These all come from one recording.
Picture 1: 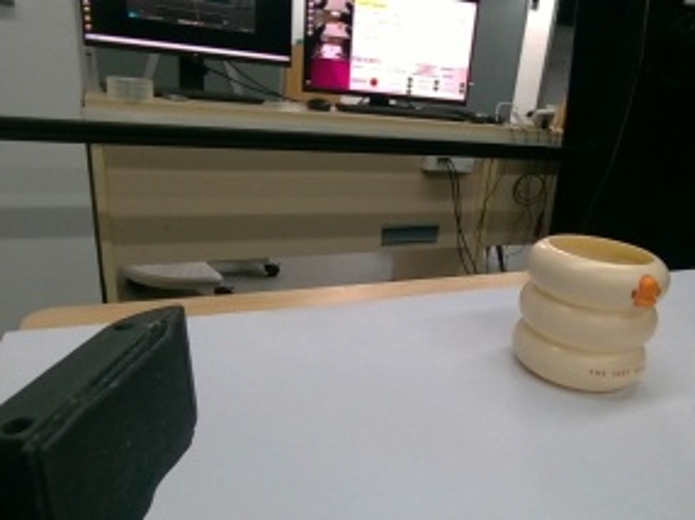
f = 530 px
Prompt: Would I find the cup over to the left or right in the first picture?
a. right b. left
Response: a

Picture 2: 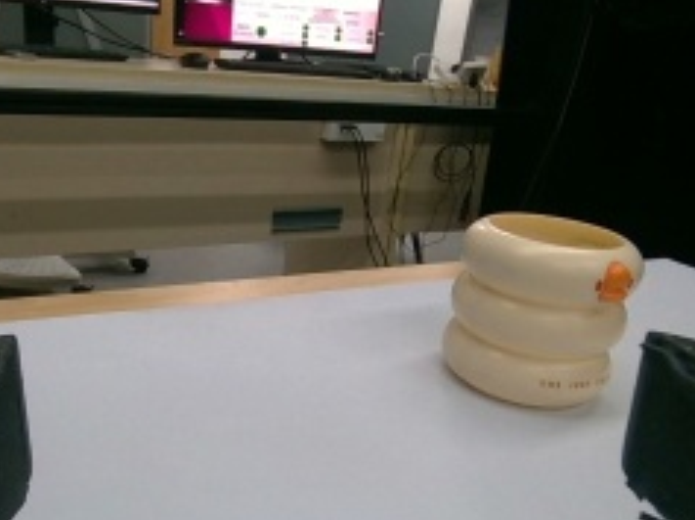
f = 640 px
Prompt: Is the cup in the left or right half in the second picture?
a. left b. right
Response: b

